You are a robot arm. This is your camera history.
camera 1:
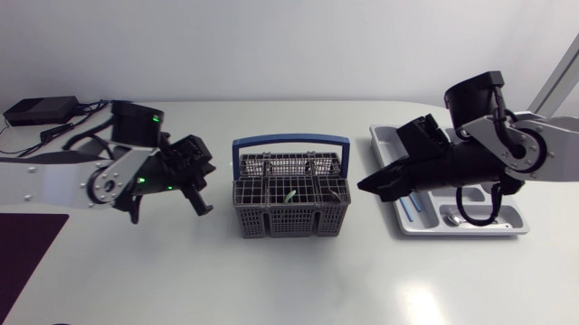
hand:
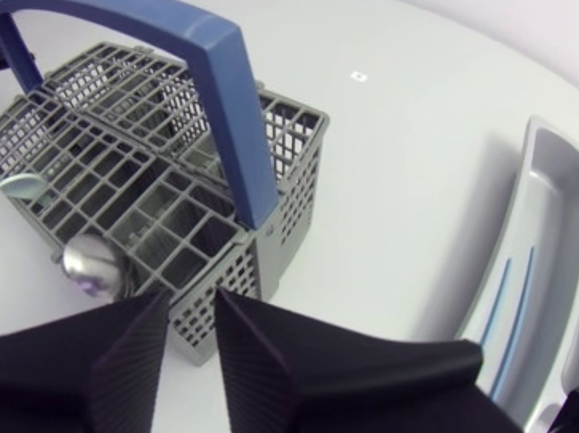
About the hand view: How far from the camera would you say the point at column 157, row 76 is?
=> Maybe 22.2 cm.
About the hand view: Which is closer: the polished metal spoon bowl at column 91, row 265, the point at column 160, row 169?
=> The polished metal spoon bowl at column 91, row 265 is closer.
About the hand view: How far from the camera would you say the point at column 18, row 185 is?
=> Depth: 15.9 cm.
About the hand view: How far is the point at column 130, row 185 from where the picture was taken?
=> Around 17.0 cm.
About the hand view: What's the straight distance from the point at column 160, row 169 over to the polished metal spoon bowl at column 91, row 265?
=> Estimated: 7.3 cm.
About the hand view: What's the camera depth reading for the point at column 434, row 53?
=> 44.3 cm, roughly.
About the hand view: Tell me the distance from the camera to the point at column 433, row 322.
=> It's about 25.6 cm away.
